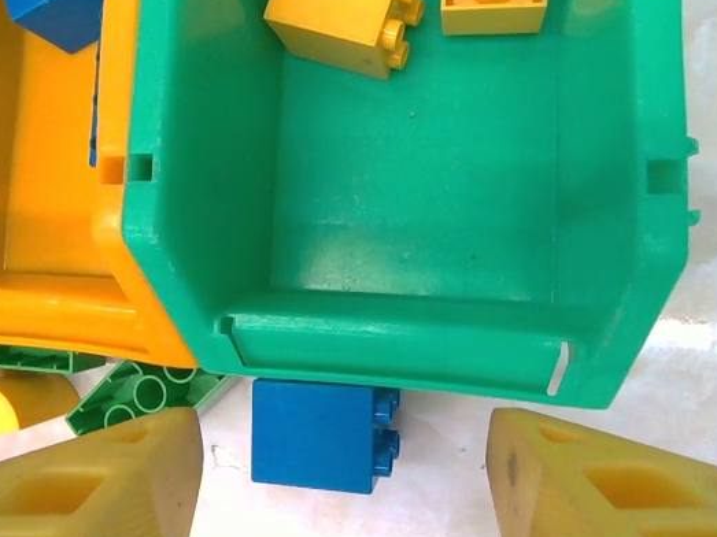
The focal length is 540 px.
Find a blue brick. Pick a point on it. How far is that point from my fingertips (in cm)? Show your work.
Where the fingertips would meet: pixel (345, 435), depth ≈ 9.3 cm
Blue brick: pixel (321, 433), depth ≈ 16.3 cm
Ahead = object depth - fingertip depth = 16.3 - 9.3 = 7.0 cm
Right of the fingertips ≈ -0.7 cm
Down from the fingertips ≈ 2.6 cm
Total distance = √(ahead² + right² + down²) = √(7.0² + (-0.7)² + 2.6²) = 7.5 cm
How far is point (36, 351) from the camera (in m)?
0.208
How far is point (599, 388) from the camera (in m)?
0.138
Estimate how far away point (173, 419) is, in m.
0.083
